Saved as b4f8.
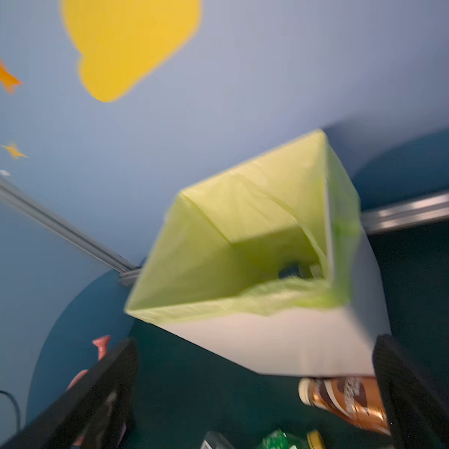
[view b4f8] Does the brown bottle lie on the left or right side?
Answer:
right
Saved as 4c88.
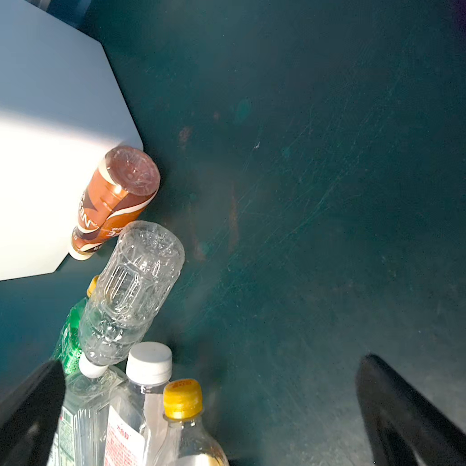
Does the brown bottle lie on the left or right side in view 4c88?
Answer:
left
